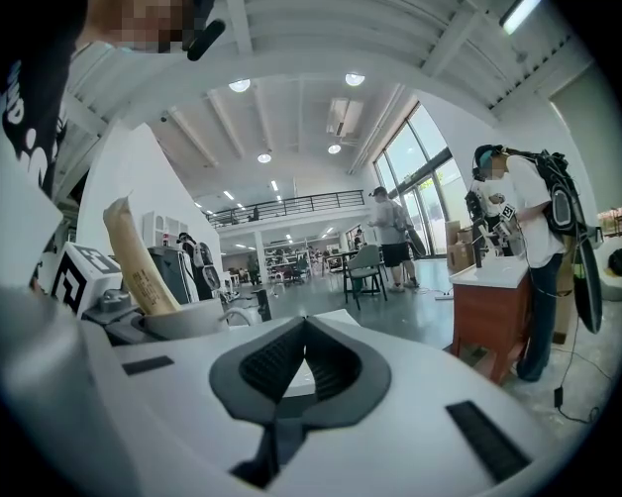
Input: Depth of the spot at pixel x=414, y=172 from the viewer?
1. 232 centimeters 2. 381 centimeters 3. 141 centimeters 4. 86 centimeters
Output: 2
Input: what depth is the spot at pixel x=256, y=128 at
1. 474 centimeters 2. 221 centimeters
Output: 1
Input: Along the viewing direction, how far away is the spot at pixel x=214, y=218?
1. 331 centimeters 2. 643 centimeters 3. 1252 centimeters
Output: 2
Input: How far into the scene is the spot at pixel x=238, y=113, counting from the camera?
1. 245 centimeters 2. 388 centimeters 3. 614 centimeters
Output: 2
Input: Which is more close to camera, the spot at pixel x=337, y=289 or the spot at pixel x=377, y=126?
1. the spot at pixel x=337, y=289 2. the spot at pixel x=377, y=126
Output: 1
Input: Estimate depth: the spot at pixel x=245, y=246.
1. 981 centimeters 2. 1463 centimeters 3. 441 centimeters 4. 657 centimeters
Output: 4
